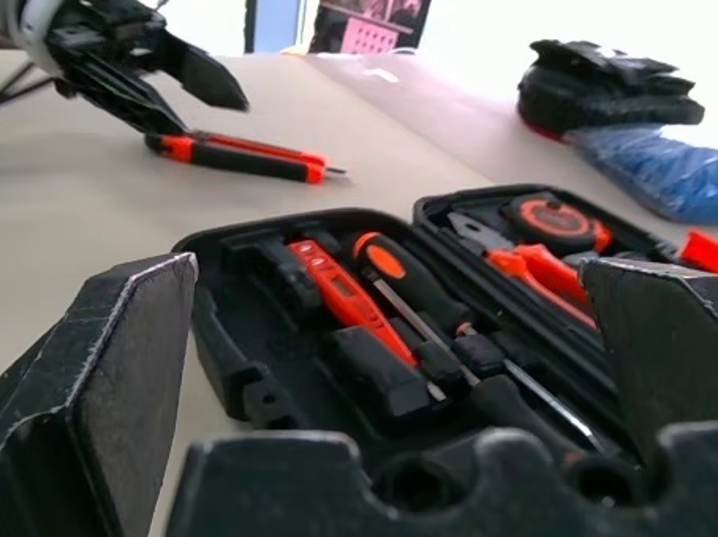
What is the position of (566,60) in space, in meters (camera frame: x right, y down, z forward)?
(0.216, -0.217, 0.647)

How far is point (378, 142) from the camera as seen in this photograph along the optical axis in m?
0.596

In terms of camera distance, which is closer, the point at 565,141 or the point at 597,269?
the point at 597,269

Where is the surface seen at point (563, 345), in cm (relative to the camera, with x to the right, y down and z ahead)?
(9.1, 3.4, 28.0)

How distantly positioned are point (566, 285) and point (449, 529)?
0.306 meters

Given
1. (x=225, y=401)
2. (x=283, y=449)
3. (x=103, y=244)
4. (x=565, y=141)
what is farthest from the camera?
(x=565, y=141)

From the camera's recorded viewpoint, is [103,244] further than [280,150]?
No

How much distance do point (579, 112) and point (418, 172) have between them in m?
0.196

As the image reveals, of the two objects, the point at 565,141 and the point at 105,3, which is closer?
the point at 105,3

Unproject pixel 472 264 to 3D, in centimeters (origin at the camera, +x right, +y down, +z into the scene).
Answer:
(6.0, -0.2, 33.5)

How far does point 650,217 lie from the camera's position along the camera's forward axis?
51.6 centimetres

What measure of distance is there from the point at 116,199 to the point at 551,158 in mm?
431

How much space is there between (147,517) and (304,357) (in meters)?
0.212

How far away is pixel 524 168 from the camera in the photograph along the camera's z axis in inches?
23.76

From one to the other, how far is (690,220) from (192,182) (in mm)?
392

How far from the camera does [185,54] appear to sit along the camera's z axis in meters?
0.430

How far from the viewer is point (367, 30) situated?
1299mm

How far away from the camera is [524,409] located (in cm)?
24.5

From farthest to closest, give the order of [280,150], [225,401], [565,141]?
[565,141] → [280,150] → [225,401]

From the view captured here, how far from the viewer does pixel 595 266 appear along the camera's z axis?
0.100 meters

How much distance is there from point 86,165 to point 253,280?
191mm

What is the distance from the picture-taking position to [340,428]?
24.8 centimetres

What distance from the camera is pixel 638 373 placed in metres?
0.086
